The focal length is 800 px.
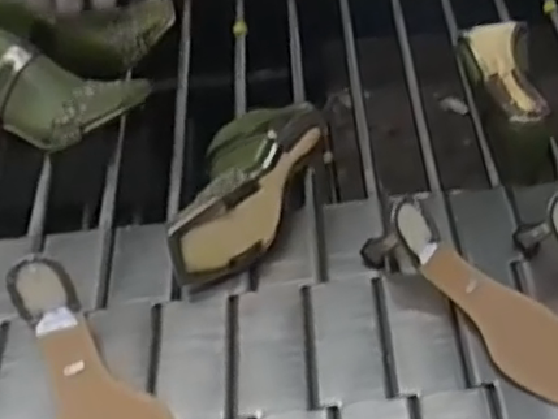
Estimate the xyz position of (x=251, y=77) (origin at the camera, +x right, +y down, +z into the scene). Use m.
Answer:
(-0.024, -0.145, 0.933)

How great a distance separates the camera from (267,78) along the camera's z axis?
0.928 meters

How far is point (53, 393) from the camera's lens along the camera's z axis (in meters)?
0.661

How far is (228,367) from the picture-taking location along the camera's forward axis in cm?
66.9

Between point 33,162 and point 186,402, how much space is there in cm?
33.4

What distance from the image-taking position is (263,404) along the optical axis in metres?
0.639

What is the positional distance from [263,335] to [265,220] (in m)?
0.103

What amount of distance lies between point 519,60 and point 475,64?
47 mm

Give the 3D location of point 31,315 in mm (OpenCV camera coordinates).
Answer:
(-190, 86, 676)

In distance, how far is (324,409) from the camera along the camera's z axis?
0.629 m

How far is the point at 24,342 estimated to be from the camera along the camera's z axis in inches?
28.06

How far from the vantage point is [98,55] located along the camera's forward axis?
0.917m

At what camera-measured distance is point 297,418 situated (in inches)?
24.67

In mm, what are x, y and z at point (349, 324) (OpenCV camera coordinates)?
(62, 99, 681)

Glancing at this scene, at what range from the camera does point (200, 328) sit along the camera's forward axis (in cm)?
70.1

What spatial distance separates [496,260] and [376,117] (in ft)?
1.288

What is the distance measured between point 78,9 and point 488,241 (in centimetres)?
48.4

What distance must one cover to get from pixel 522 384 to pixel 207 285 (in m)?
0.292
